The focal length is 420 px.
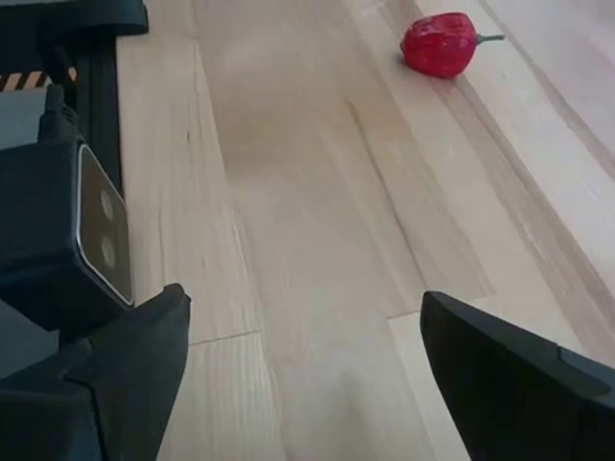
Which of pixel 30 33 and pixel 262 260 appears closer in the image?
pixel 262 260

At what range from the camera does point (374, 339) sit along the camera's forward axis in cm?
15.1

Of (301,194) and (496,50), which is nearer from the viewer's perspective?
(301,194)

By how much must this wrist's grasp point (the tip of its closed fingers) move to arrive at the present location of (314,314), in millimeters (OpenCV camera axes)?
(1, 12, 44)

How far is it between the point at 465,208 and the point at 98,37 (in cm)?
20.8

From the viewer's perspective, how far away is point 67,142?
0.114 m

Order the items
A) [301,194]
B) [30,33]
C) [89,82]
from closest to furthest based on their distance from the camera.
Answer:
[301,194]
[89,82]
[30,33]

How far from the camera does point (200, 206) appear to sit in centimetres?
17.1

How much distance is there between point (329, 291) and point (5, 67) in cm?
163.0

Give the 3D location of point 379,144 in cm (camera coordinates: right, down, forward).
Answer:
(3.4, -4.1, 20.1)

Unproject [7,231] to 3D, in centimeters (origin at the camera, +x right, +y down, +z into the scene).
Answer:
(-7.6, 0.0, 9.9)

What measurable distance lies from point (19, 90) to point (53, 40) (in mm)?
1363

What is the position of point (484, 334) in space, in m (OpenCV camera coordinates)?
(0.034, 0.020, 0.084)

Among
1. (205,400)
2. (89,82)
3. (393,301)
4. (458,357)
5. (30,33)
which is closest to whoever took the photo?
(458,357)

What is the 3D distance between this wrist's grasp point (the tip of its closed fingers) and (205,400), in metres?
0.056

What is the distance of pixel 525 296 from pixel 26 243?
0.172 meters

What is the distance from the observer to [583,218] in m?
0.192

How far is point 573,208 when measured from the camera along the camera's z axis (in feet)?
0.639

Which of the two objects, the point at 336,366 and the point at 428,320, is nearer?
the point at 428,320

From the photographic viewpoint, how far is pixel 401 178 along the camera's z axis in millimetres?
192

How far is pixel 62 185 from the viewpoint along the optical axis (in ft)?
0.349

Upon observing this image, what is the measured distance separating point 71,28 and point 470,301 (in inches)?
9.23

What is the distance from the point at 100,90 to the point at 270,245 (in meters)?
0.121

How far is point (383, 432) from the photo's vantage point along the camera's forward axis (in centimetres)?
13.6

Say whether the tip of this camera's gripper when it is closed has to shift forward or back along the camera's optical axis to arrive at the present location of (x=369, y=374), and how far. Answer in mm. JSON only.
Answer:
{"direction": "forward", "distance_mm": 35}

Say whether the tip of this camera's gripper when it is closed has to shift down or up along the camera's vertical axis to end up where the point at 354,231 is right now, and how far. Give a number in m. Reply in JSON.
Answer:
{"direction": "up", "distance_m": 0.019}

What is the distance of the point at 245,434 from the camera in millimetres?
130
